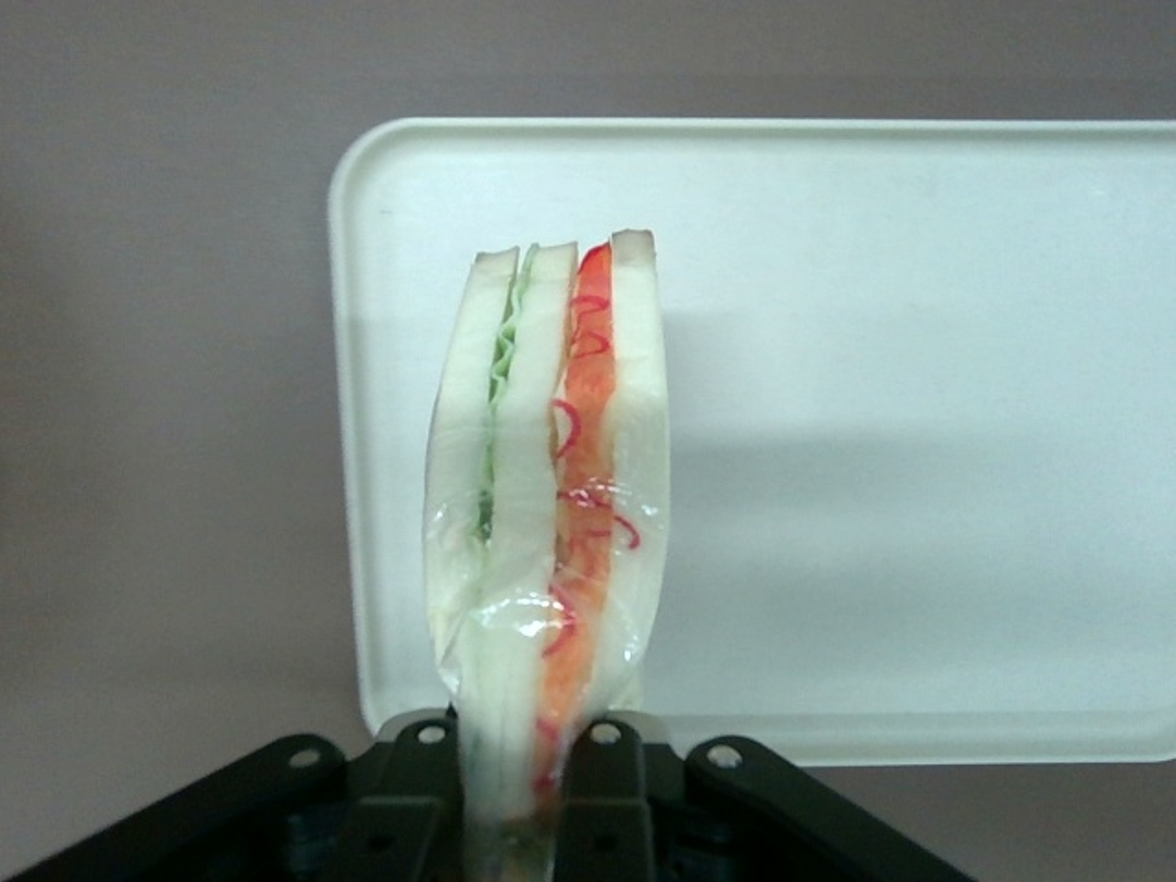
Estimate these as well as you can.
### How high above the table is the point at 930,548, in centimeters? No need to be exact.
0 cm

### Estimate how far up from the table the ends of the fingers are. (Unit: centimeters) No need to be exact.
14 cm

